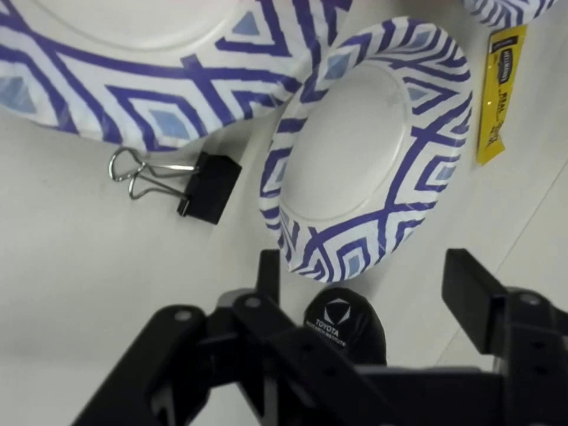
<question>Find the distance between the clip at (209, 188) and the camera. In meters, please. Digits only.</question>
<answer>0.205</answer>
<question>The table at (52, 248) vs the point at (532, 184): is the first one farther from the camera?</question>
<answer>no</answer>
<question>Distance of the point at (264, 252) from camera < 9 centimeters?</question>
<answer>no</answer>
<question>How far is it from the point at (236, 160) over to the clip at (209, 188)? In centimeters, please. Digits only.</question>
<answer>2.5</answer>
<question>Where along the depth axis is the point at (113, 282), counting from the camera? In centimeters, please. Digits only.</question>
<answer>21.4</answer>
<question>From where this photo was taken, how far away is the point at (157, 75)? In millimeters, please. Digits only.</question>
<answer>166</answer>
